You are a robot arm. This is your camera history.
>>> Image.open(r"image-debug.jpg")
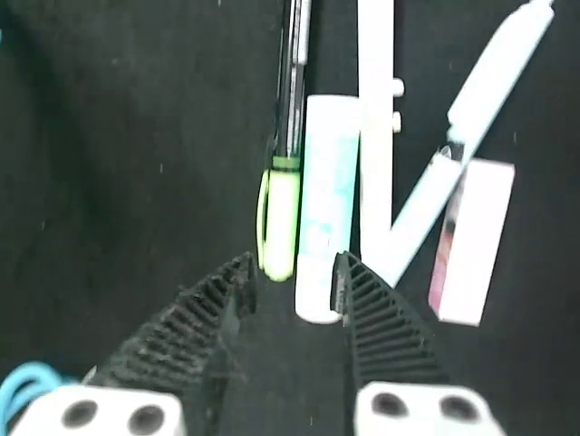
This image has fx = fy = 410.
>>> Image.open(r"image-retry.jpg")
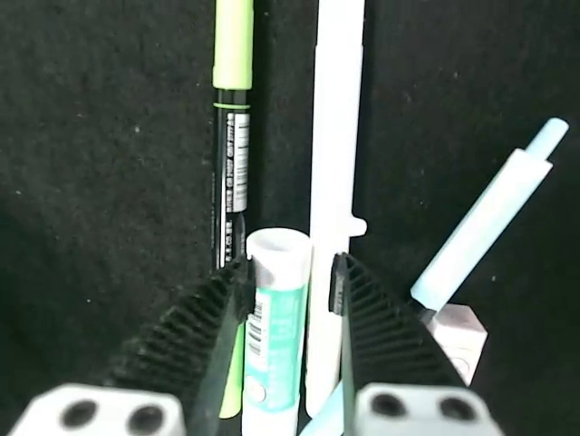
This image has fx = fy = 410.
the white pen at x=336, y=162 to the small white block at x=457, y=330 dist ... 2.5 inches
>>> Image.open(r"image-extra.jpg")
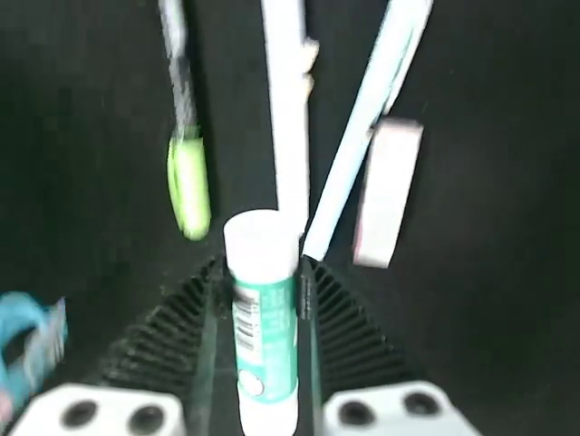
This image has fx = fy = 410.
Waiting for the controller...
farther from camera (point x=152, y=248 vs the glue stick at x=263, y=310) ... point x=152, y=248
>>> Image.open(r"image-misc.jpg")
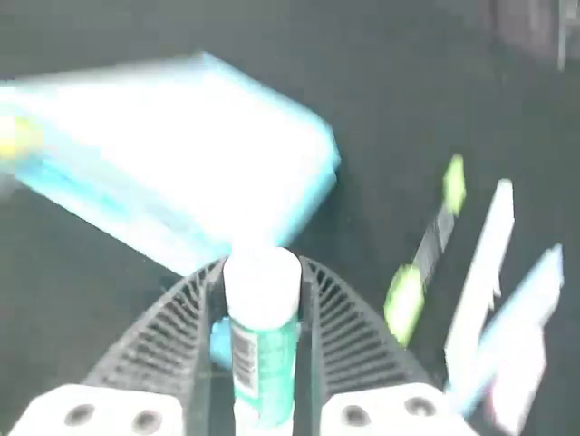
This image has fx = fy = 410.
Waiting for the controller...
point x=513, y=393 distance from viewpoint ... 10.9 inches
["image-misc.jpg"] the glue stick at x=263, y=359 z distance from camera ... 5.2 inches
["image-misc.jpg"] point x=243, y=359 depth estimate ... 5.2 inches
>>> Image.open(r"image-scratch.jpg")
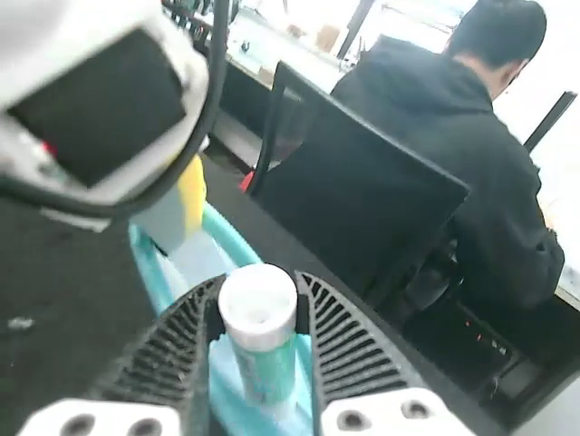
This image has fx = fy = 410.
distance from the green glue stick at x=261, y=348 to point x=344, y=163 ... 25.1 inches
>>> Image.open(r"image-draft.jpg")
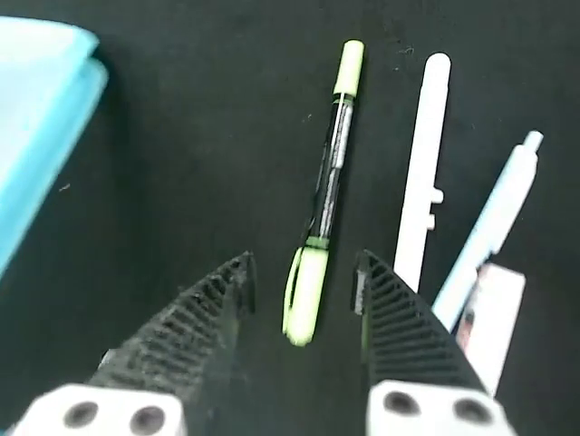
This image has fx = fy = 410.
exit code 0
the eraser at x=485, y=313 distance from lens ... 7.0 inches
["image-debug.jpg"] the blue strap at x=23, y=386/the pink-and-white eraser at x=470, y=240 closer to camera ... the pink-and-white eraser
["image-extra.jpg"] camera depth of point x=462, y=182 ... 7.0 inches
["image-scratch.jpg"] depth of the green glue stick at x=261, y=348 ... 4.9 inches
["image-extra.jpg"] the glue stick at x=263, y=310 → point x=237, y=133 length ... 3.2 inches
